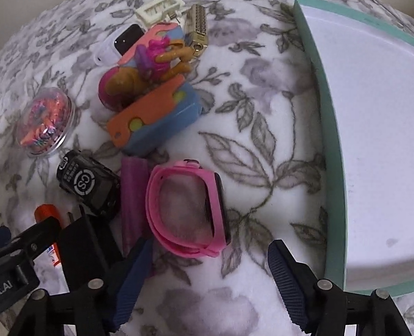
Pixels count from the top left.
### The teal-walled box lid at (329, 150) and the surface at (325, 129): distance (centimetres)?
around 1.8 cm

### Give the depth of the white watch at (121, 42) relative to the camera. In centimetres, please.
around 17.4 cm

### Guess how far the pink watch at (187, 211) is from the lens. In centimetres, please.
around 14.0 cm

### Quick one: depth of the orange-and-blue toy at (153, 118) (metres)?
around 0.143 m

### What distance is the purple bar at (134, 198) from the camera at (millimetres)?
around 130 mm

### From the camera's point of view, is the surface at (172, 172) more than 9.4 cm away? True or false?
true

